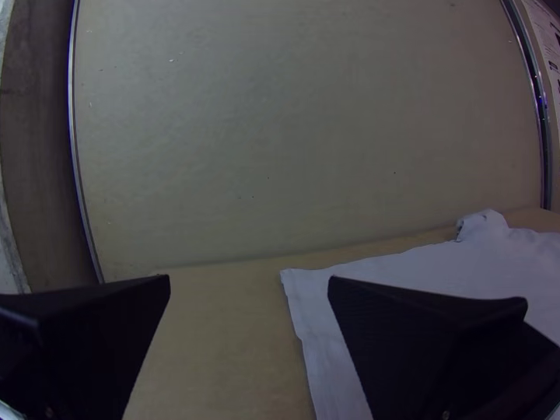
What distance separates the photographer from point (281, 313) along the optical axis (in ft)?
1.109

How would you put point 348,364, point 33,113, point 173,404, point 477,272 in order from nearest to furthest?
point 173,404 → point 348,364 → point 477,272 → point 33,113

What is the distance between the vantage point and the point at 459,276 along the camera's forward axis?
33.8 cm

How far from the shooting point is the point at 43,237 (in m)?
0.417

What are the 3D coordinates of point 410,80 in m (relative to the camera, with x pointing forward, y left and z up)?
(0.553, -0.330, 0.316)

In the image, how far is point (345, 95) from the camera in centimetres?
54.8

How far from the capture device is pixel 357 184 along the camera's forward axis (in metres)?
0.583

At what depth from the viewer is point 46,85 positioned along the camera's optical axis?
1.346 feet

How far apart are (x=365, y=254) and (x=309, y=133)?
0.275m

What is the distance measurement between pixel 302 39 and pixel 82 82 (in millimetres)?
539

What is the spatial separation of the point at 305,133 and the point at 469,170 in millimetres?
477

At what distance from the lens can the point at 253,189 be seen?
56.5 cm

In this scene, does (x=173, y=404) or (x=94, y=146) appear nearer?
(x=173, y=404)

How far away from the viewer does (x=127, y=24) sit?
458mm

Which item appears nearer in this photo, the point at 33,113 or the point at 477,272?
the point at 477,272

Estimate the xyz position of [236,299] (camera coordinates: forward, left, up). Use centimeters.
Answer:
(38.6, 6.3, -13.4)

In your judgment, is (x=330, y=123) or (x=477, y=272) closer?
(x=477, y=272)

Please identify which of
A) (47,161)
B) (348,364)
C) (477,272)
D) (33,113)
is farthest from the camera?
(47,161)

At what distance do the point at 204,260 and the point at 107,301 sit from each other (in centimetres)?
54.8

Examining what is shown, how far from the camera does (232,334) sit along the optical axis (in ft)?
0.969

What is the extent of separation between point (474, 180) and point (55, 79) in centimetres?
115.1

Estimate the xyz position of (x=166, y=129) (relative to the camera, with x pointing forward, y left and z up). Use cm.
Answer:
(52.2, 24.0, 17.5)

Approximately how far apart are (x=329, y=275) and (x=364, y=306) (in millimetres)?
351
